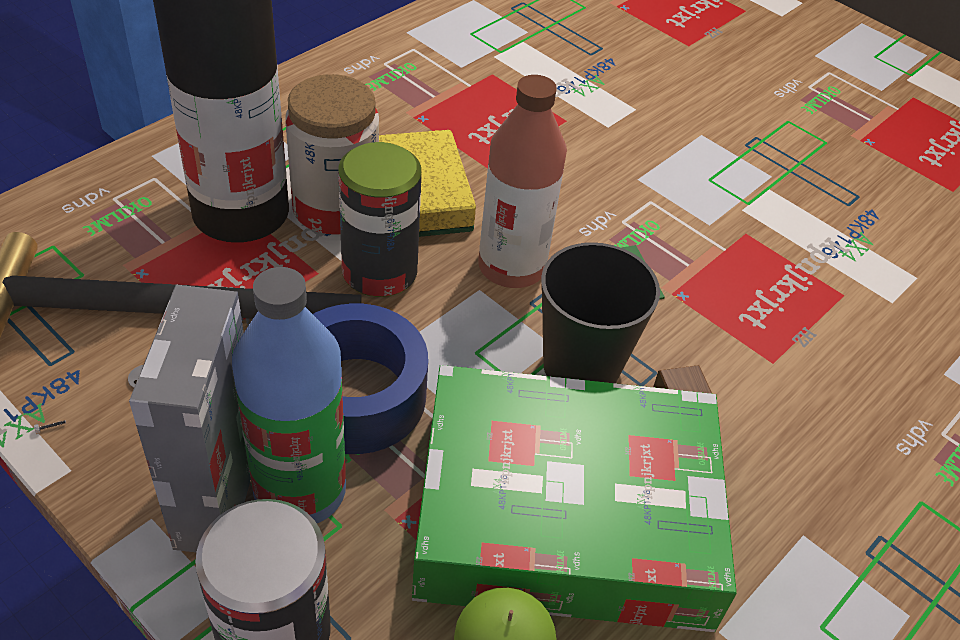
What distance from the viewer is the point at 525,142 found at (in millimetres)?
796

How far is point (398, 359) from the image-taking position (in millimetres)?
809

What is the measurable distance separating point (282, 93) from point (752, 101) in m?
0.505

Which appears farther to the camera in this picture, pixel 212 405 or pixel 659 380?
pixel 659 380

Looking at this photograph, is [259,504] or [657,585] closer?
[259,504]

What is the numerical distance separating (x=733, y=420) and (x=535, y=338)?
0.175 m

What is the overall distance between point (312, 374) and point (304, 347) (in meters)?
0.019

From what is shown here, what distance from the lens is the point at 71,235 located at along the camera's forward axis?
2.972ft

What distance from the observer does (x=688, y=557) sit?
67.2 centimetres

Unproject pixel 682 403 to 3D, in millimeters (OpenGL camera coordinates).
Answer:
(150, -62, -757)

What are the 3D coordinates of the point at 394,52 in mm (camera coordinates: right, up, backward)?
(-94, 295, -1130)

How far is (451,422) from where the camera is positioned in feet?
2.395

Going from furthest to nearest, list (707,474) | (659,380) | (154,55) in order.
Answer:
1. (154,55)
2. (659,380)
3. (707,474)

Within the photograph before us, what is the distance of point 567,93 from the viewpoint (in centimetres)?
110.3

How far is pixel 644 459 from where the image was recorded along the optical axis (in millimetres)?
721

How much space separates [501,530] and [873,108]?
0.720 meters

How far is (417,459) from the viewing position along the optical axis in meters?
0.776
